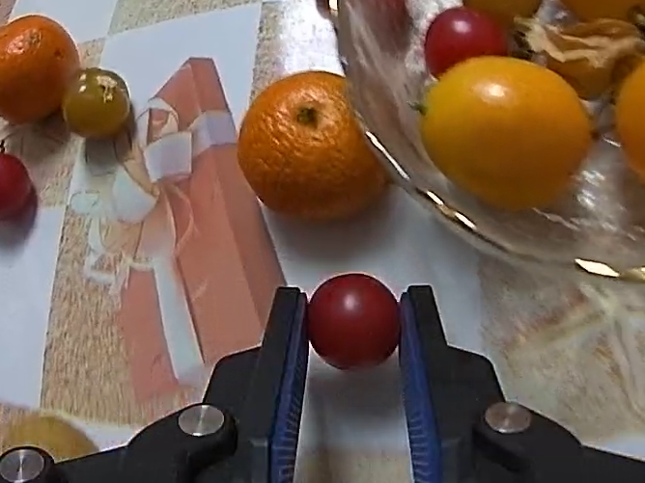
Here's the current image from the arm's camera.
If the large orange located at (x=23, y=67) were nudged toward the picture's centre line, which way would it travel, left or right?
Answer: Right
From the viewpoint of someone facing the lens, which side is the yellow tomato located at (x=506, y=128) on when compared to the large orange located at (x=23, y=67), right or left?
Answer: Left
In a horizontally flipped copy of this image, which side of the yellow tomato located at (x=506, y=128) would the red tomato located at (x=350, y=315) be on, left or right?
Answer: Right
